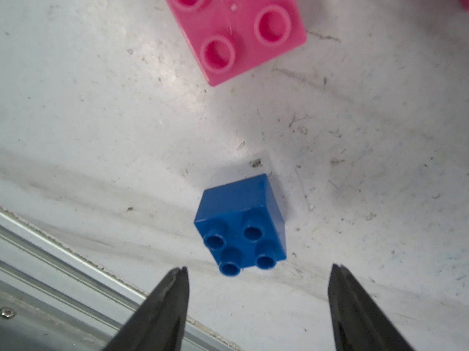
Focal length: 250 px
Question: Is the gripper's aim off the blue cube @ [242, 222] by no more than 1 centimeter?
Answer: No

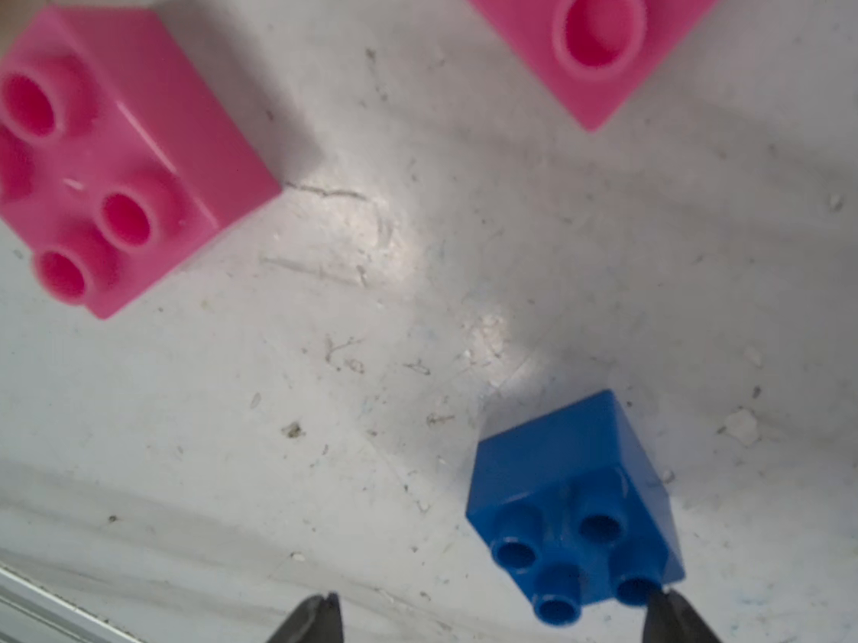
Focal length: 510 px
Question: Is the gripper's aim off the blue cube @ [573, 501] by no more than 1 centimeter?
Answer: No

